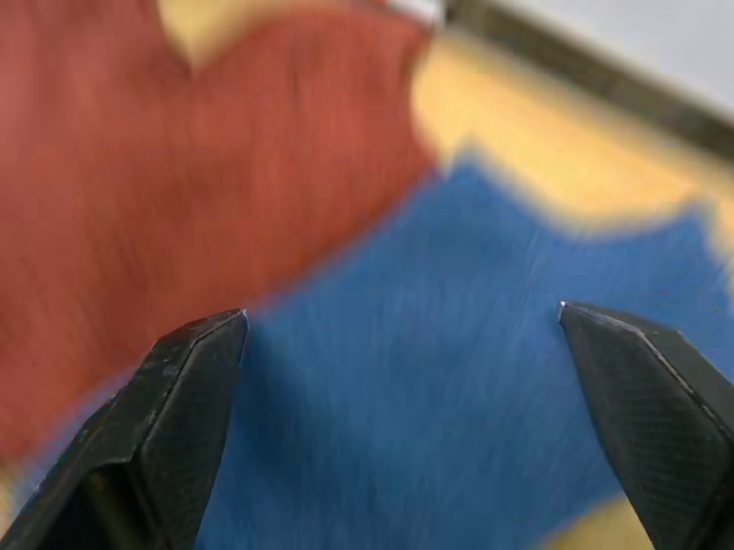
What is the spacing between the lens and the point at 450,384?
98mm

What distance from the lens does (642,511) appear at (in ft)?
0.245

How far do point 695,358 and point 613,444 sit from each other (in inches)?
0.88

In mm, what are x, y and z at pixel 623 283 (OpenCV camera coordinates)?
(67, 3, 117)

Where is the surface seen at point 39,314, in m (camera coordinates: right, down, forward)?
(-0.079, 0.010, 0.106)

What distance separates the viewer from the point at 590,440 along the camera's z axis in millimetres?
92

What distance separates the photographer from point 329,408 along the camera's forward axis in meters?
0.091

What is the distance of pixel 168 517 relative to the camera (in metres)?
0.063

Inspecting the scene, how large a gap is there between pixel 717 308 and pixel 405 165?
0.094 m

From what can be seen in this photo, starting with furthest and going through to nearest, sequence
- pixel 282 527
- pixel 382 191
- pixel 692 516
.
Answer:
pixel 382 191 > pixel 282 527 > pixel 692 516

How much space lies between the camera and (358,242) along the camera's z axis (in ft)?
0.409

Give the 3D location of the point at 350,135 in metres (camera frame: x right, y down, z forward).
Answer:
(-0.005, -0.043, 0.139)

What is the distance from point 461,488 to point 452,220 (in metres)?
0.067

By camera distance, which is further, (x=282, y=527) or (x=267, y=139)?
(x=267, y=139)

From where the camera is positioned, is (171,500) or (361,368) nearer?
(171,500)

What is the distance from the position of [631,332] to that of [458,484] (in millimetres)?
46

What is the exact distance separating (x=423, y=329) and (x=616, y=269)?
55mm

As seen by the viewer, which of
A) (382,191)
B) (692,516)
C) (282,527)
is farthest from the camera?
(382,191)

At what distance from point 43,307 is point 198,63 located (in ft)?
0.371

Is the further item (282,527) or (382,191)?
(382,191)

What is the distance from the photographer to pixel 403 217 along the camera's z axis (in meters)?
0.127

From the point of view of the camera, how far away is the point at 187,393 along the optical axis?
0.071 metres

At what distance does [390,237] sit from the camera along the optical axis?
124 mm
